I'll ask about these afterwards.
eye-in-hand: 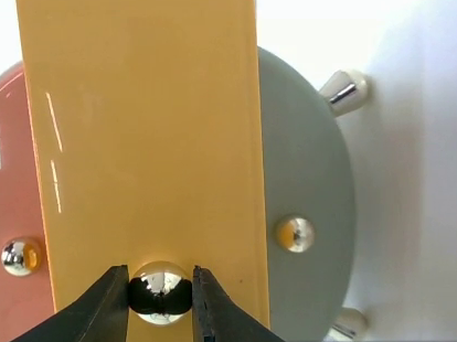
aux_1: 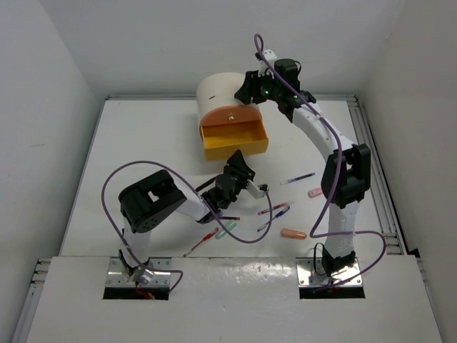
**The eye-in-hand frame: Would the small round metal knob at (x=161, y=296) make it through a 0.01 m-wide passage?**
no

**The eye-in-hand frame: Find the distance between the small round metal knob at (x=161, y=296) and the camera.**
0.139 m

